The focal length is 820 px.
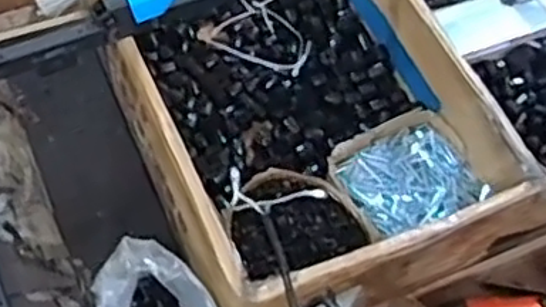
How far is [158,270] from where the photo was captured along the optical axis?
0.773 meters

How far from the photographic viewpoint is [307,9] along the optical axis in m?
1.077

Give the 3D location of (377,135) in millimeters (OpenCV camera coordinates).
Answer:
(122, -21, 965)

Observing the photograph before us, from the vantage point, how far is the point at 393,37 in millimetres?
1023

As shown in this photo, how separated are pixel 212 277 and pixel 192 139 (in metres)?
0.238

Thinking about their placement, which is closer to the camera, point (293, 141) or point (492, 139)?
point (492, 139)

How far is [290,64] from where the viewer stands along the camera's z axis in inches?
40.90

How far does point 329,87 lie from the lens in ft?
3.345

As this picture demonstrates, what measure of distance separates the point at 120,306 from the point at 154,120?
0.191 m

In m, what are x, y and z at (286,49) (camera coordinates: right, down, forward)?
(0.017, -0.135, 1.052)

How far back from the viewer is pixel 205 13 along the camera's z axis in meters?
1.057

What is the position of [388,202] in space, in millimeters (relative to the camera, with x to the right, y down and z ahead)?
(128, 54, 923)

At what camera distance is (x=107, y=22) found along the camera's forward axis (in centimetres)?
78.4

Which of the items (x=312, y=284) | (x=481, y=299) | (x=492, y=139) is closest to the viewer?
(x=312, y=284)

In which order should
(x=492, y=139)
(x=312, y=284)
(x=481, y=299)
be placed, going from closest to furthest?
(x=312, y=284)
(x=492, y=139)
(x=481, y=299)

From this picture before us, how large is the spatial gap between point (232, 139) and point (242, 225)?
14.6cm

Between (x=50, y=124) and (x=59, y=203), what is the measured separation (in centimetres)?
11.6

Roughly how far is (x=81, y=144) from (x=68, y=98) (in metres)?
0.072

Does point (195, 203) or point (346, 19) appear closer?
point (195, 203)

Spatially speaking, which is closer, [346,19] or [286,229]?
[286,229]

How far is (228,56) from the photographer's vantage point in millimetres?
1048

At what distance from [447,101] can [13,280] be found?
1.684 ft

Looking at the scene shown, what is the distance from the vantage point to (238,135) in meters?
0.998
